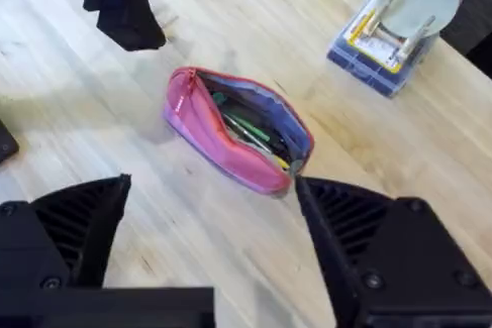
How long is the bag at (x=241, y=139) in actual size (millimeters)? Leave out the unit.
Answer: 226
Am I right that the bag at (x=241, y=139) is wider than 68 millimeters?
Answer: yep
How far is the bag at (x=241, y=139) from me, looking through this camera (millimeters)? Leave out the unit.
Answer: 522
